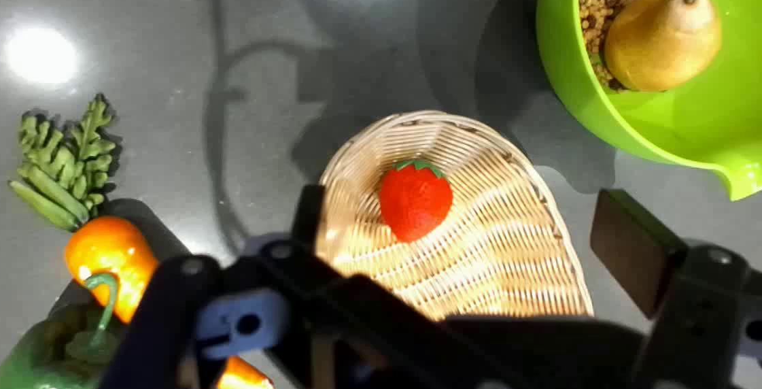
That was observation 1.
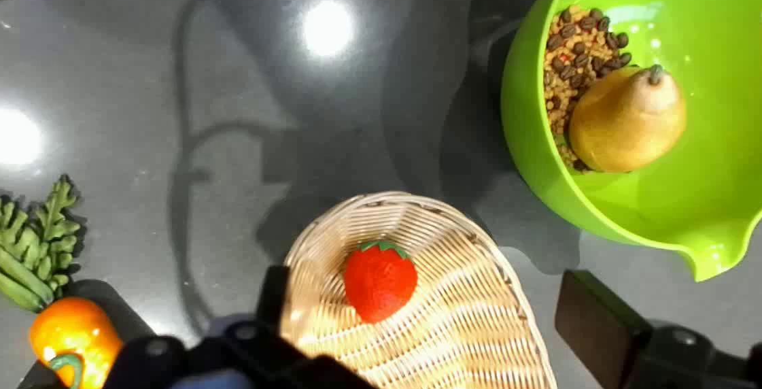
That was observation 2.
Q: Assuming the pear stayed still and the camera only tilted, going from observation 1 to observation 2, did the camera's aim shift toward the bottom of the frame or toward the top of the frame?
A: toward the top of the frame
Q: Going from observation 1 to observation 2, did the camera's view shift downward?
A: no
